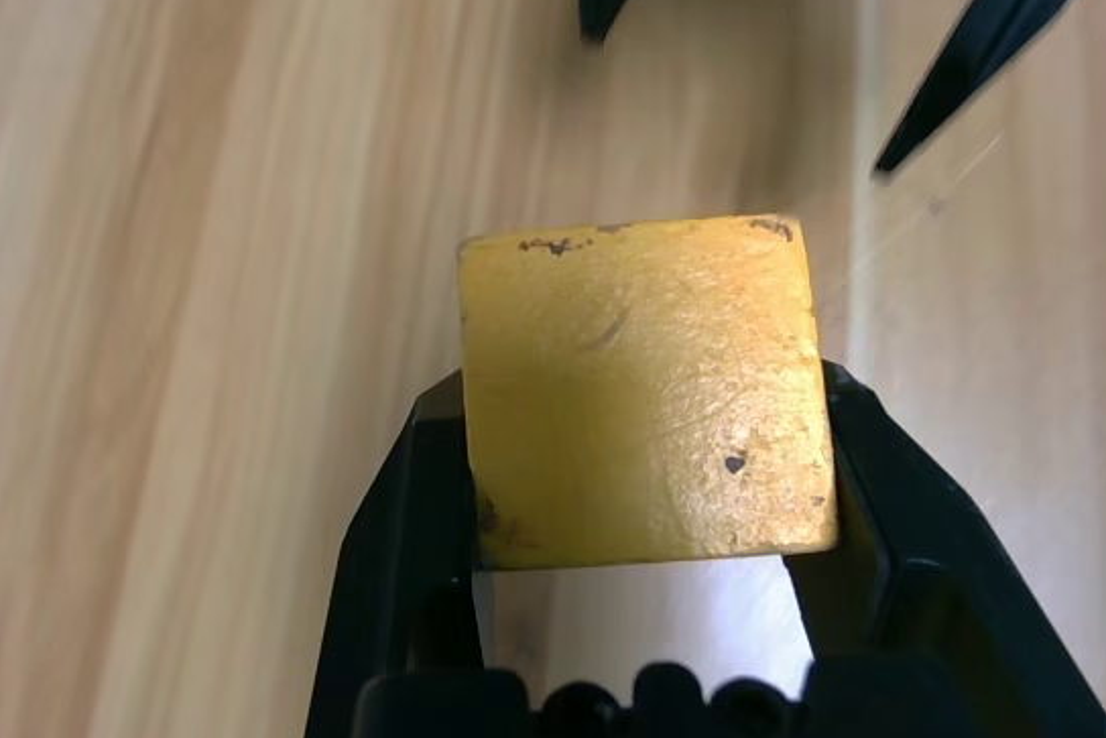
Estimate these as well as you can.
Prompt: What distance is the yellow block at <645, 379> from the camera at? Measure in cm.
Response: 9.9 cm

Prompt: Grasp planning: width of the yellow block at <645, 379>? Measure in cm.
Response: 4.4 cm

